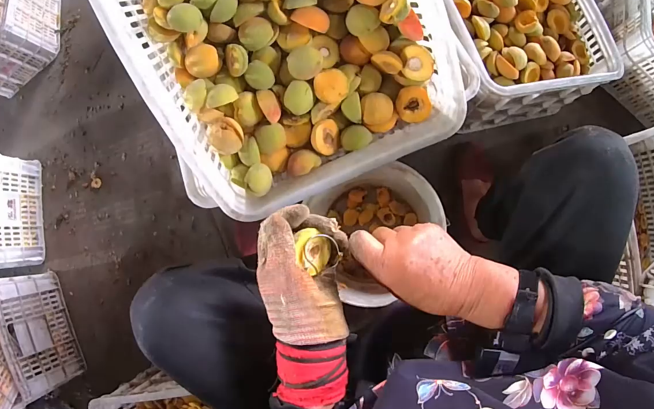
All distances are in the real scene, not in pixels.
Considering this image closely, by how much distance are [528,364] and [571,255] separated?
139mm

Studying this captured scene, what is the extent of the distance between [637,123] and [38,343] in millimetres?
1884

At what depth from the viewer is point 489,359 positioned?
11.13 inches

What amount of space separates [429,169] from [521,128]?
285mm

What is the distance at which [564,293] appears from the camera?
0.869ft

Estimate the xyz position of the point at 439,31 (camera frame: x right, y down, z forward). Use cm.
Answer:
(14.0, -21.4, 38.5)

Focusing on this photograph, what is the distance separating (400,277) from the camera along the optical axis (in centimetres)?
31.2

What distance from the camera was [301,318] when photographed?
0.297m

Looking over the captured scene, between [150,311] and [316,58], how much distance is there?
0.365 meters

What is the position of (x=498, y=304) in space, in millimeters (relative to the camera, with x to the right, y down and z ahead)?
(158, 89, 288)

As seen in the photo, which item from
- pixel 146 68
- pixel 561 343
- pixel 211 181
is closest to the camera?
pixel 561 343

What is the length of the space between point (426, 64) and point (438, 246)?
0.253 m

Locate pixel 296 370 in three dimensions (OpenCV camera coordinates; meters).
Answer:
(-0.027, 0.150, 0.297)

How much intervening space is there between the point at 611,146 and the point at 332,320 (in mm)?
358

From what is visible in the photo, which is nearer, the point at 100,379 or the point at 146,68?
the point at 146,68

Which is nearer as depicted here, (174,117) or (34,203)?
(174,117)

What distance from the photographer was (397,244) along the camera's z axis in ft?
1.053

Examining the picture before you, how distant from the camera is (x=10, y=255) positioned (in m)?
0.704

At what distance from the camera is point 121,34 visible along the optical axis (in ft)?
1.053

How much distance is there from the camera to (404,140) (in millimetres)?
468

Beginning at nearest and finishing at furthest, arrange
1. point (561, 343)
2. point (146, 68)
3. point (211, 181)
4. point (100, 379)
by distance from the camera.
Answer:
point (561, 343) < point (146, 68) < point (211, 181) < point (100, 379)

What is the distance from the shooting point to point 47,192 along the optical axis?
0.868 metres
